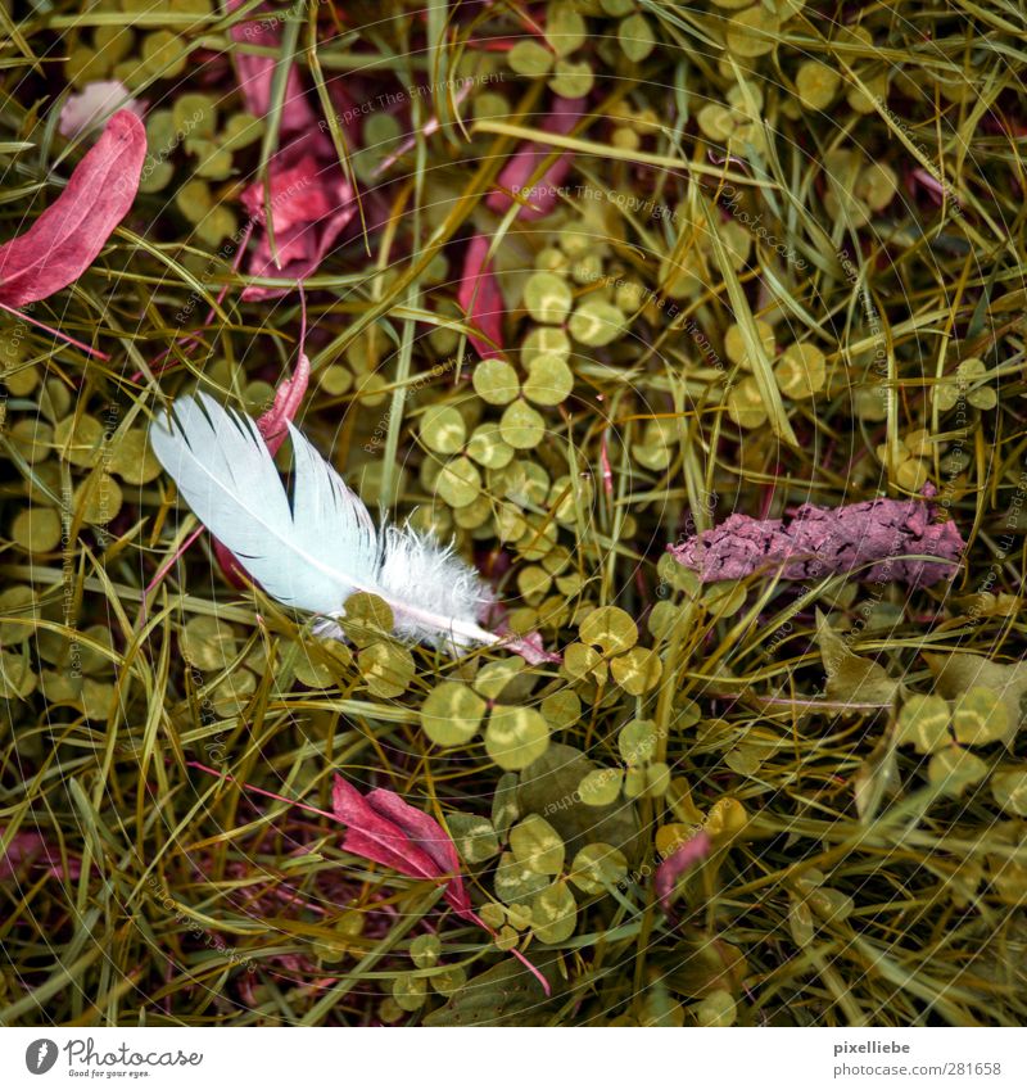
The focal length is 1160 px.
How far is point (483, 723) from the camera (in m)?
0.21
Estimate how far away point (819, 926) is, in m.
0.21
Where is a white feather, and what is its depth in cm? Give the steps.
Pixel: (312, 529)
Edge pixels: (150, 426), (494, 642)
Size in pixels = √((494 - 150)² + (642 - 426)²) = 406 px
Physical size ≈ 7.5 cm
Distance from the camera = focal length × physical size / size in pixels = 1160 × 7.5 / 406 = 21.4 cm
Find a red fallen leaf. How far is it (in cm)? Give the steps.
Pixel: (394, 841)
Edge pixels: (186, 761), (551, 990)
Size in pixels = √((551 - 186)² + (990 - 761)²) = 431 px
Physical size ≈ 7.9 cm
Distance from the camera = focal length × physical size / size in pixels = 1160 × 7.9 / 431 = 21.3 cm
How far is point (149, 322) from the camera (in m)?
0.22
